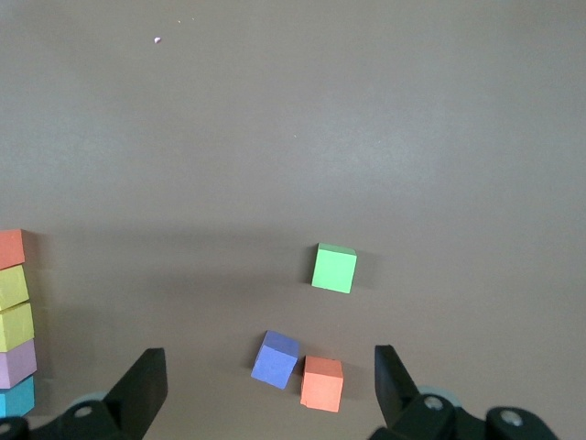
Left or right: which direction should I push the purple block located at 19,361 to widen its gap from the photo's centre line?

Left.

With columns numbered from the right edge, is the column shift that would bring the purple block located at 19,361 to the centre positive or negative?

Negative.

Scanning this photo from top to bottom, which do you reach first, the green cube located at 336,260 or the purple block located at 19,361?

The green cube.

